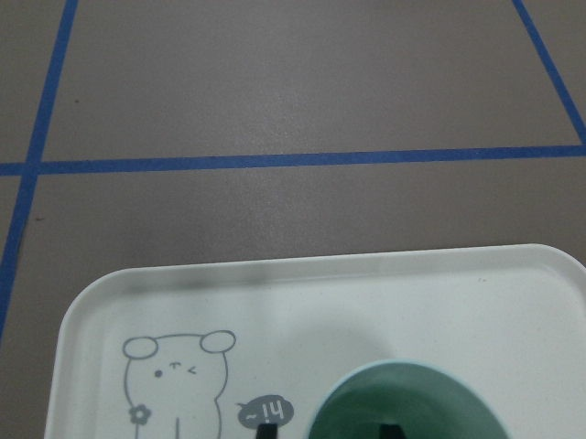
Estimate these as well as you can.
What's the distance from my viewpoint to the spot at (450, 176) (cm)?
29.8 centimetres
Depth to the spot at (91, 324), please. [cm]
22.9 centimetres
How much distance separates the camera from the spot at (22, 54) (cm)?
32.0 centimetres
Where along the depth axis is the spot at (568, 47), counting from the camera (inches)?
14.6 inches
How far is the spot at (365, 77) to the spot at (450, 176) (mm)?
105 millimetres
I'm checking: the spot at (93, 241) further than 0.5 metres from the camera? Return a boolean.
false
